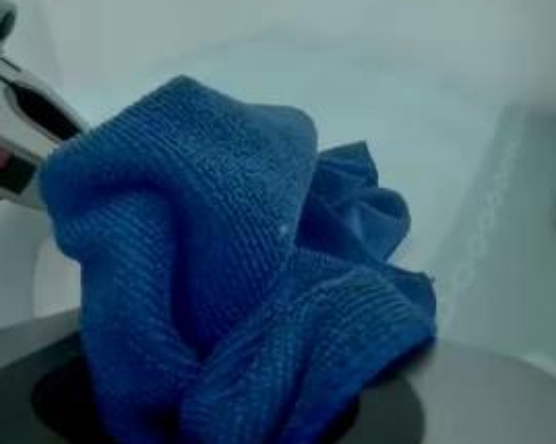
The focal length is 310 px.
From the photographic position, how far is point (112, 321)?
0.061 metres

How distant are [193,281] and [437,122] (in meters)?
0.305

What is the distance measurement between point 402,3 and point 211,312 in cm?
47.8

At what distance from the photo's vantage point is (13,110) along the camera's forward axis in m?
0.106

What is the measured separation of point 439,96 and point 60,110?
0.377 meters

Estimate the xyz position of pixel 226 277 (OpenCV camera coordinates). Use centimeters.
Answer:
(-1.1, 1.2, 6.9)

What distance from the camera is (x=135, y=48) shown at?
96.9 centimetres

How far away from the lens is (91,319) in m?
0.061

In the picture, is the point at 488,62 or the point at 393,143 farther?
the point at 488,62

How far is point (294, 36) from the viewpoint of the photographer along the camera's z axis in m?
0.475

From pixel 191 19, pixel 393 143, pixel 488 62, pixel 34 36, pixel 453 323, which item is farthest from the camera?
pixel 34 36

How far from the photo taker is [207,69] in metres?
0.364

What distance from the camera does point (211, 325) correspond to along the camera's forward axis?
71 mm

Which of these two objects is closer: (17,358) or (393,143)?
(17,358)

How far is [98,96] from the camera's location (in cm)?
30.0

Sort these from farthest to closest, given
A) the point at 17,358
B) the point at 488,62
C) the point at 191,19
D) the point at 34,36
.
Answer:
the point at 34,36
the point at 191,19
the point at 488,62
the point at 17,358

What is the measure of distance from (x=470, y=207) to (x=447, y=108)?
152 mm

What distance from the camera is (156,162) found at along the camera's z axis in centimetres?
6.2

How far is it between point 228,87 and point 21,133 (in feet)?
0.853

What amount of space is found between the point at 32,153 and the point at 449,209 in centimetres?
25.4

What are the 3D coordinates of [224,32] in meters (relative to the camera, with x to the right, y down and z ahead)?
(-0.114, -0.451, 0.647)

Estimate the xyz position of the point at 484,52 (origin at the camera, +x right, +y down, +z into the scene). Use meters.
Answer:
(0.276, -0.194, 0.342)

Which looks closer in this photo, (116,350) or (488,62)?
(116,350)
